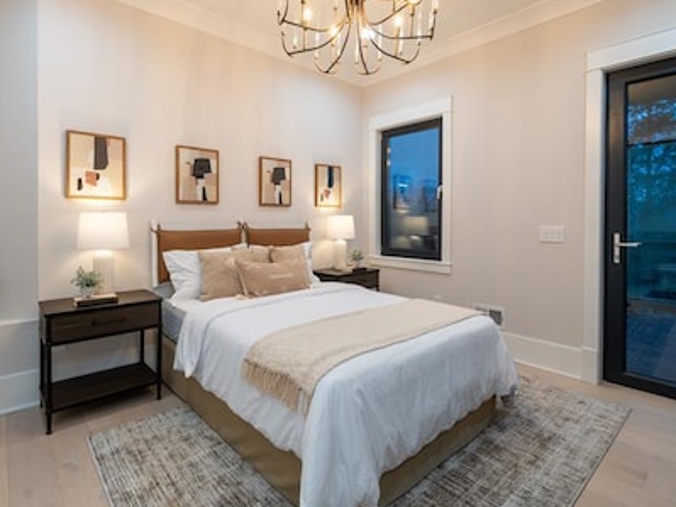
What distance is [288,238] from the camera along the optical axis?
387cm

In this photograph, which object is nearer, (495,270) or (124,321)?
(124,321)

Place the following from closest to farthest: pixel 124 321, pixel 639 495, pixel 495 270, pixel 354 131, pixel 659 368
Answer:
1. pixel 639 495
2. pixel 124 321
3. pixel 659 368
4. pixel 495 270
5. pixel 354 131

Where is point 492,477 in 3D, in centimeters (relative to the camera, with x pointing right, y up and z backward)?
(75, -109, -207)

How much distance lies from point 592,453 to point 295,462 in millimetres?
1661

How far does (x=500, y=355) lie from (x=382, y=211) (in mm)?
2552

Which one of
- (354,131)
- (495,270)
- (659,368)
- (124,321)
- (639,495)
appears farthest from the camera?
(354,131)

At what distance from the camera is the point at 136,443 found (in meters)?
2.20

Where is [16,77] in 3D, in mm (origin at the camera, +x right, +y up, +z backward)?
(-2182, 1197, -2350)

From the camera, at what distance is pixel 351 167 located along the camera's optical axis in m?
4.55

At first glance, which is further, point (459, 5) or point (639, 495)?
point (459, 5)

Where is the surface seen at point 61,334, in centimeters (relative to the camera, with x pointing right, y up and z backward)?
(-168, -48, -225)

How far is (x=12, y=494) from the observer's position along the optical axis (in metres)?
1.78

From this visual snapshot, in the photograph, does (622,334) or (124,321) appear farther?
(622,334)

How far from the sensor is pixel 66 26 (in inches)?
97.0

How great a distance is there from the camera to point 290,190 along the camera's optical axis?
3.94 meters

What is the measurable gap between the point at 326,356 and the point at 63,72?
2.66 meters

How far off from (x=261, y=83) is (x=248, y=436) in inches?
120

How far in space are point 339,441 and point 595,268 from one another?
2.56 metres

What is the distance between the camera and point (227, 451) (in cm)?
217

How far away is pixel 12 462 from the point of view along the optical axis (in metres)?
2.00

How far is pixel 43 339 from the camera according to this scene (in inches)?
91.4

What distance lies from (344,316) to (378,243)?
8.12ft
